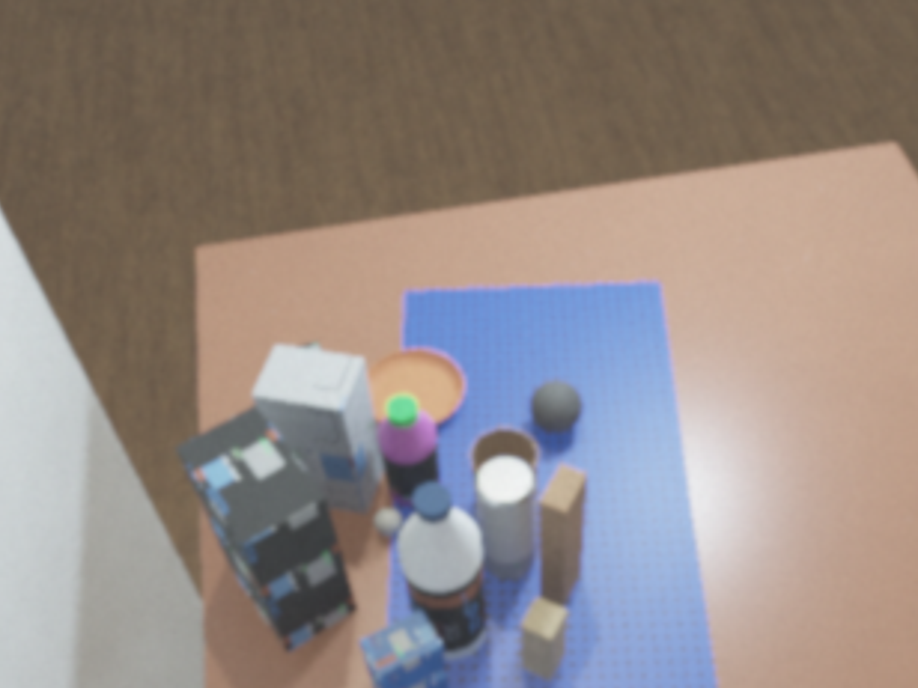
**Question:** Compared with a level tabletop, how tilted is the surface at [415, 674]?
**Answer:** 89°

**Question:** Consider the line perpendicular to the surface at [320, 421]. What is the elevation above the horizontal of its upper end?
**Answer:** 1°

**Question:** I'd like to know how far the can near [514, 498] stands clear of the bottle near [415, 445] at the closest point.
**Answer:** 8 cm

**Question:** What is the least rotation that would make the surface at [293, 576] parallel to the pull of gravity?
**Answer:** 0°

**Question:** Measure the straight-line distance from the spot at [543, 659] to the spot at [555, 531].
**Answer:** 12 cm

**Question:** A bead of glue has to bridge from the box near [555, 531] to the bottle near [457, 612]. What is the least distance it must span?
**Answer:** 5 cm

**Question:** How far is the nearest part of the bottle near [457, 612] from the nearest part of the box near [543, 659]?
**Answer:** 4 cm

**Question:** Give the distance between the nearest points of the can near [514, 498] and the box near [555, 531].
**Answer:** 2 cm

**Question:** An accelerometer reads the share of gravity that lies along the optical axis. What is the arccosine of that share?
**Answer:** 42°

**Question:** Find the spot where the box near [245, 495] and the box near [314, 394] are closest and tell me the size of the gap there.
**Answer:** 2 cm

